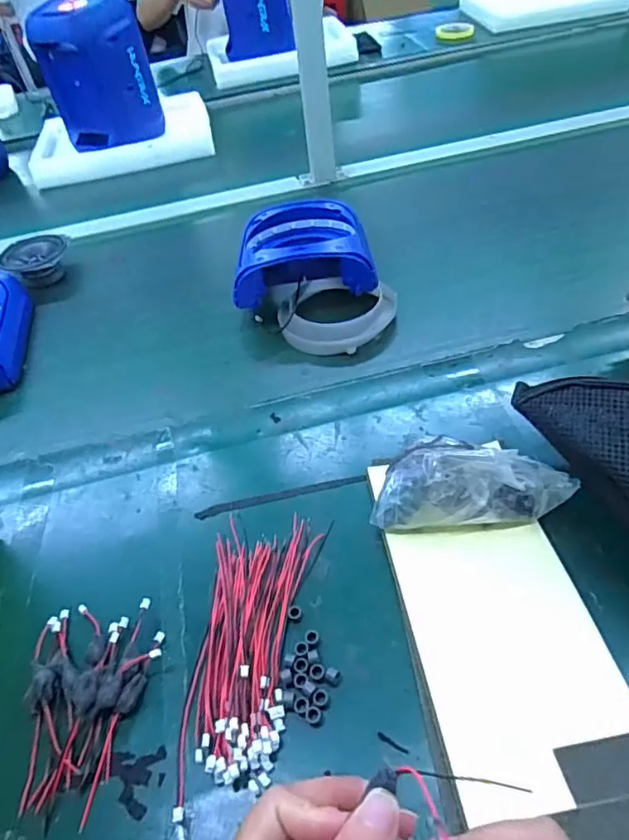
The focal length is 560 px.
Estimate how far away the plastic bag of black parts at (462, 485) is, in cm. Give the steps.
Edge pixels: (377, 497), (579, 483)
Real span ~ 16.1 cm
Apparent span = sqrt((579 - 377)**2 + (497 - 483)**2) = 202 px
Distance from the camera = focal length * real span / apparent span = 560 * 16.1 / 202 = 44.6 cm
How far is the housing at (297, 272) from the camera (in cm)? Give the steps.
Edge pixels: (232, 297), (396, 297)
Real span ~ 20.9 cm
Apparent span = 396 - 232 = 164 px
Distance from the camera = focal length * real span / apparent span = 560 * 20.9 / 164 = 71.4 cm
